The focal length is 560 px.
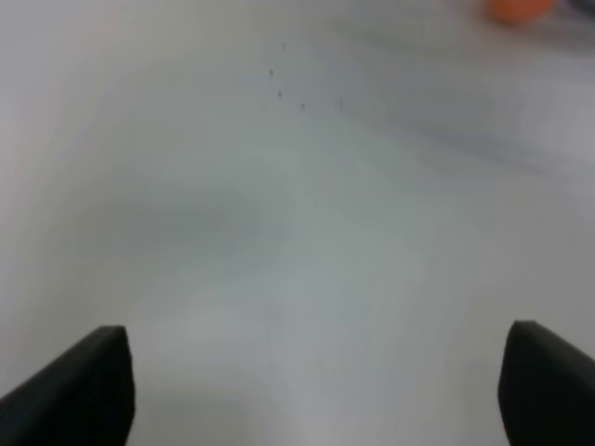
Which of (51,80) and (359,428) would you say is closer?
(359,428)

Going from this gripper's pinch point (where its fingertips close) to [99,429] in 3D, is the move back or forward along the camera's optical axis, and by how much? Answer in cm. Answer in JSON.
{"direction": "back", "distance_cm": 2.4}

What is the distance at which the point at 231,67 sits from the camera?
0.51m

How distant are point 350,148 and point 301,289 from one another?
13.9 cm

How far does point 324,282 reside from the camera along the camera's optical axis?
401mm

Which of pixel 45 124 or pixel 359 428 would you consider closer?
pixel 359 428

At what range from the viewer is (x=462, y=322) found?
38.8 centimetres

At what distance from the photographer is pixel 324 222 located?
1.413ft

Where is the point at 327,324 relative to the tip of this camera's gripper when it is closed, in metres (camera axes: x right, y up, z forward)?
(0.014, -0.037, 0.259)

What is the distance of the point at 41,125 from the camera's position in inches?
18.48

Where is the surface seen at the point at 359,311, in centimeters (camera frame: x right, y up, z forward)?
(3.9, -5.9, 38.9)

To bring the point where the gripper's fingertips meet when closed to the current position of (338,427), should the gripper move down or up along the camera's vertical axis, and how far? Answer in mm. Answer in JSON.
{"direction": "down", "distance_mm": 93}

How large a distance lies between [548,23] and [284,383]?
43.8cm

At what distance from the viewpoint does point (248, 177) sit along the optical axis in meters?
0.45

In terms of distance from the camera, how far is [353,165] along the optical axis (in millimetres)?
461

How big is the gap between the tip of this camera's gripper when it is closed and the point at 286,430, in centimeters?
23.8

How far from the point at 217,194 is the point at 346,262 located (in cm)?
11.5

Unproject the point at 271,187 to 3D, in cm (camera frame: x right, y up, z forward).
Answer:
(-2.4, 3.1, 44.7)

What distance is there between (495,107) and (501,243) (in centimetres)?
14.0

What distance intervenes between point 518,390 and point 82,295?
33.9 centimetres

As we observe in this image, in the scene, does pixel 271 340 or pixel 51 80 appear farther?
pixel 51 80

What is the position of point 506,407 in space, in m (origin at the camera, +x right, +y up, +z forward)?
(0.042, -0.037, 0.117)

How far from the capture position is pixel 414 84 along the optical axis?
20.05 inches

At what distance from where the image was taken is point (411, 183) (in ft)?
1.49

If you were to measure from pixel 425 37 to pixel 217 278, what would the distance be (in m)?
0.31
